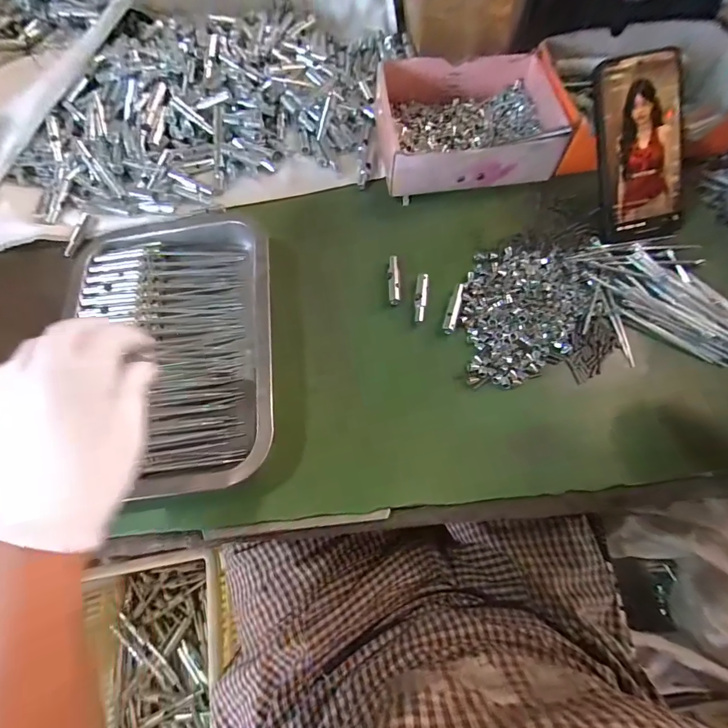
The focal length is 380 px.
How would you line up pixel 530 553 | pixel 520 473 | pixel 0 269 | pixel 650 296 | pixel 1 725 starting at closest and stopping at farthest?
pixel 1 725 → pixel 520 473 → pixel 650 296 → pixel 530 553 → pixel 0 269

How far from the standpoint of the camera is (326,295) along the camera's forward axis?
37.3cm

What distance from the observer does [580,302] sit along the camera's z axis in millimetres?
352

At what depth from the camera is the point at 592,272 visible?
362mm

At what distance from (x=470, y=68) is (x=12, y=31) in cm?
65.6

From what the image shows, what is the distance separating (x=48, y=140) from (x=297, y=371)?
39.2 centimetres

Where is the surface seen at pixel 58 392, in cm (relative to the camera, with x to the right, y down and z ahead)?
(-16.8, 1.6, 21.2)

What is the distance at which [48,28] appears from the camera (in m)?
0.533

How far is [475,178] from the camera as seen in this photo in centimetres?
39.6

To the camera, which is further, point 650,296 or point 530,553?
point 530,553

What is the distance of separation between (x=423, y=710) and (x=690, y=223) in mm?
469

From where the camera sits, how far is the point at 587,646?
0.354 meters

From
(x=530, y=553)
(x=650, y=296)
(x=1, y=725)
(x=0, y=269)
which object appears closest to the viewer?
(x=1, y=725)

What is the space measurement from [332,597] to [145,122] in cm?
56.0

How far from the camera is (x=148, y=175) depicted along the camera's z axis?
0.428 metres

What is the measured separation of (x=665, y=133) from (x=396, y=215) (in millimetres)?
253

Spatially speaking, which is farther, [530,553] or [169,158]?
[169,158]

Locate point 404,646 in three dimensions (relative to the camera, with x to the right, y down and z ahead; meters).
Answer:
(0.036, 0.250, 0.341)

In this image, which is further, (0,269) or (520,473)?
(0,269)

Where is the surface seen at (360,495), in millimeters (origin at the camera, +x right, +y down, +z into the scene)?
(-3, 110, 320)

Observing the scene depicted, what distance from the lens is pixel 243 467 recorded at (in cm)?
28.8

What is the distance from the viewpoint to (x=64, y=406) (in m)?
0.212

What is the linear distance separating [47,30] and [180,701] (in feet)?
3.588
